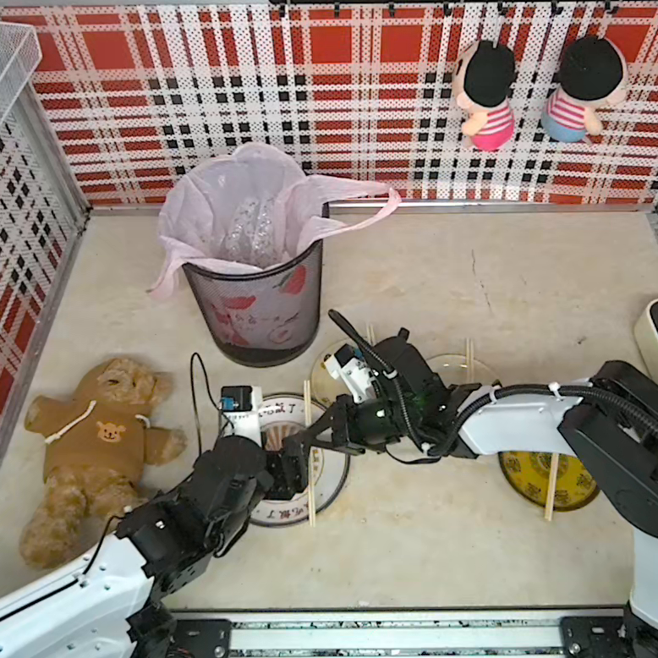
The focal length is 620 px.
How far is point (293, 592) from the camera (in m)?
0.799
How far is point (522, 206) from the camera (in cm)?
129.0
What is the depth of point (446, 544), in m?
0.841
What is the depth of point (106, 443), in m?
0.853
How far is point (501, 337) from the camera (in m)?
1.052
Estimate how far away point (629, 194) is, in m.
1.264
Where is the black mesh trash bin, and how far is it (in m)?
(270, 316), 0.893 m
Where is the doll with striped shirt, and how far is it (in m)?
(570, 114), 1.006 m
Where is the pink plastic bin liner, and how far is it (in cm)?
(246, 209), 98.2 cm
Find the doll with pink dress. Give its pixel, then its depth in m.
(485, 107), 0.991 m
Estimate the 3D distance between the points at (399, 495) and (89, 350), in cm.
56.4
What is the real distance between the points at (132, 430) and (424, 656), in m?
0.488
